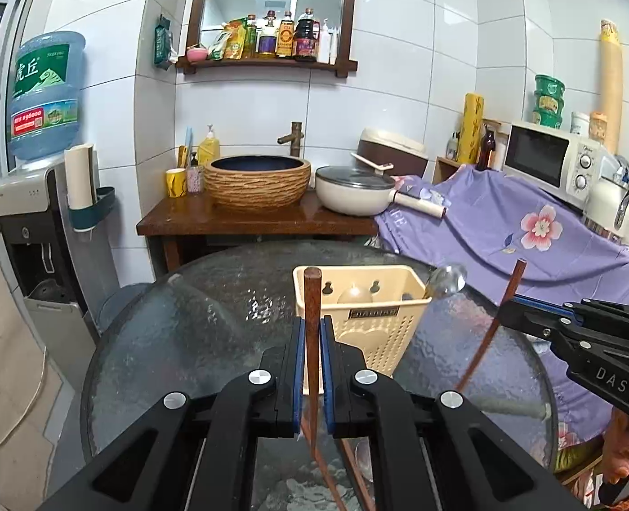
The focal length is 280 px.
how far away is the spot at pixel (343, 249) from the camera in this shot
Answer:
70.5 centimetres
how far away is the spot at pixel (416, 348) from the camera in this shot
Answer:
41.2 centimetres
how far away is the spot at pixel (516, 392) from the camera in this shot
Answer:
31.5 centimetres
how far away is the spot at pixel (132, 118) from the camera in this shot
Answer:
64.2 centimetres
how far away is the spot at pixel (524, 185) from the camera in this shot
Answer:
79.2 centimetres
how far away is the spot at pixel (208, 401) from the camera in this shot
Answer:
7.2 centimetres
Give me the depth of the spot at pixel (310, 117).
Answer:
110.9 centimetres
